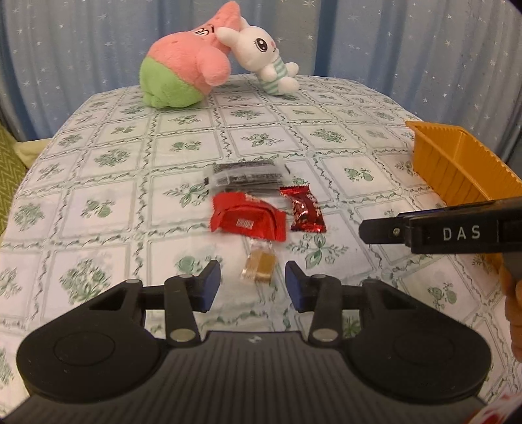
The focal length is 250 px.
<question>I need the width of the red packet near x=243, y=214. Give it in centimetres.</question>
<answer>around 3 centimeters</answer>
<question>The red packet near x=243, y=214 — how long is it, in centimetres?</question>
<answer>around 6 centimeters</answer>
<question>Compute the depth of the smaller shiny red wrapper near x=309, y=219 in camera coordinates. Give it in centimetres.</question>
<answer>around 21 centimeters</answer>
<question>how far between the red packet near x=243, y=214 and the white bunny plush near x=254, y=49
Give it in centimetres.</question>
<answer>around 33 centimeters</answer>
